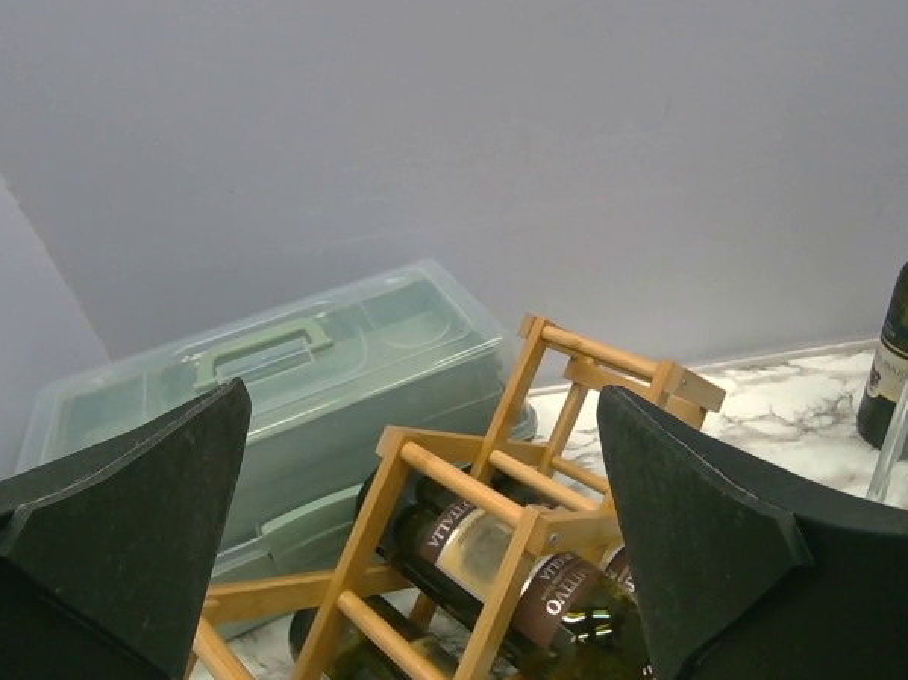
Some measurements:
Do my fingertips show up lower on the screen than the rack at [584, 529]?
no
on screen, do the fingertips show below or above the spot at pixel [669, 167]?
below
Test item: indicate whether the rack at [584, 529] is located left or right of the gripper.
right
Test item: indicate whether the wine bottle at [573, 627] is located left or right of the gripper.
right
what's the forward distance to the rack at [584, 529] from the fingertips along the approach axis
1.9 inches
